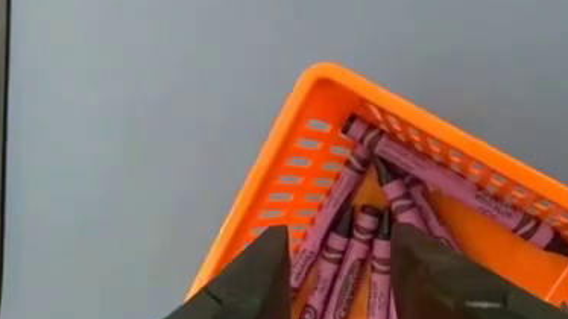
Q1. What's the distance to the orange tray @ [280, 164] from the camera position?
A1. 161 millimeters.

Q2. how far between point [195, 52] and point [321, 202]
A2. 94 millimeters.

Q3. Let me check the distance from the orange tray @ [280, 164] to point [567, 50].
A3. 107 millimeters.

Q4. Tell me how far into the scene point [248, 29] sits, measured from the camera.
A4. 220 millimeters.

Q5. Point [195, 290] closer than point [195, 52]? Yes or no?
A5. Yes.

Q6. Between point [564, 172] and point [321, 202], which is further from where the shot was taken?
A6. Point [321, 202].

